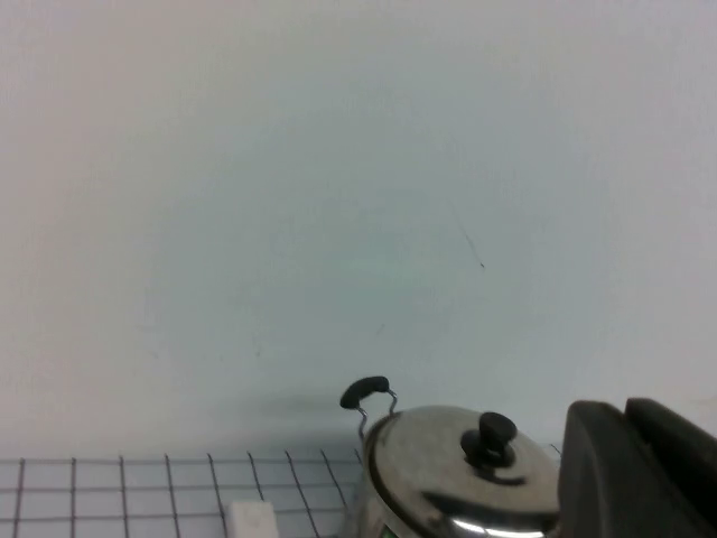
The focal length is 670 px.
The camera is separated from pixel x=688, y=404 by 103 centimetres.
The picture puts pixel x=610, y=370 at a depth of 95 centimetres.
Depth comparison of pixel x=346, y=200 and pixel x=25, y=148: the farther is pixel x=346, y=200.
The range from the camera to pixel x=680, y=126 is 79 centimetres.
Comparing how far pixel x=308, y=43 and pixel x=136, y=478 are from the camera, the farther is pixel x=136, y=478.
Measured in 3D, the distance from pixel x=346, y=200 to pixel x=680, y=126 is 41 centimetres.
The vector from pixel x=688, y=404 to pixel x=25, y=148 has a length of 95 centimetres.
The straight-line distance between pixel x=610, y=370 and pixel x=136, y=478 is 63 centimetres.
